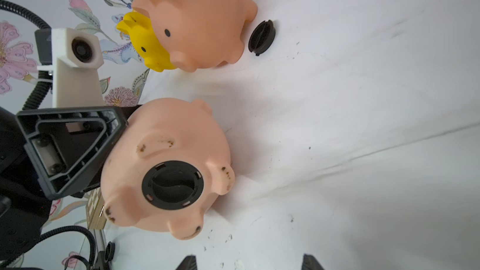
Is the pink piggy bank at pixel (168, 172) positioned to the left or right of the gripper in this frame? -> Left, I think.
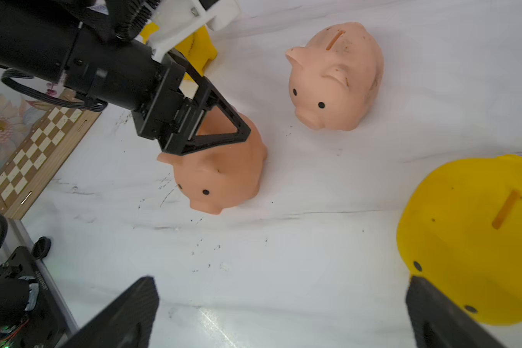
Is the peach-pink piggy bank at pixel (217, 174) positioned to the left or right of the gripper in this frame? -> Left, I think.
